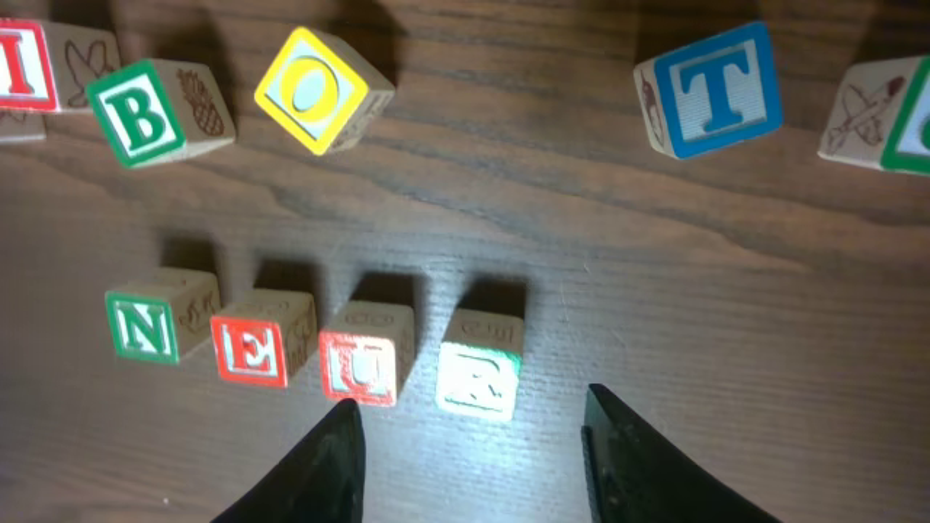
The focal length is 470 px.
To drop the cube at (708, 84) out of the shot soonest, which way should the camera pan, left or right? Left
Reading the image from its top edge downward, does the cube at (708, 84) come before the green-faced block at (483, 340)? Yes
Told to pick the object farther right in the photo, which should the robot choose: the cube at (708, 84) or the green-faced block at (483, 340)? The cube
